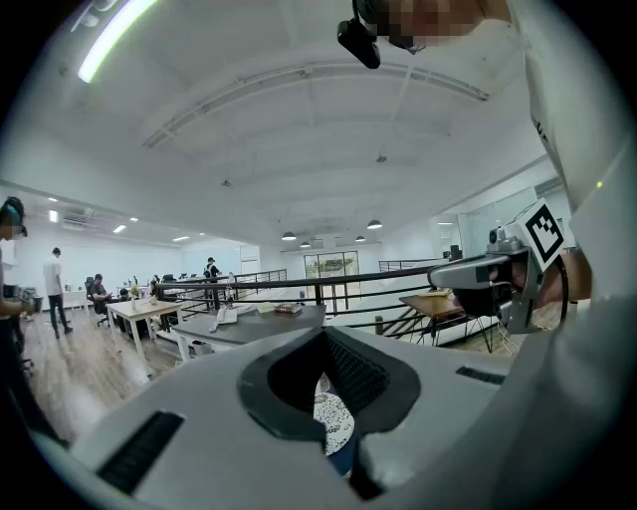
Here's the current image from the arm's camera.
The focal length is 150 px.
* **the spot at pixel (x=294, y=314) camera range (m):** 1.3
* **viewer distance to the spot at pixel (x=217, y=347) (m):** 1.7
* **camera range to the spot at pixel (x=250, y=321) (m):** 1.1
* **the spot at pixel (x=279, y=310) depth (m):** 1.4
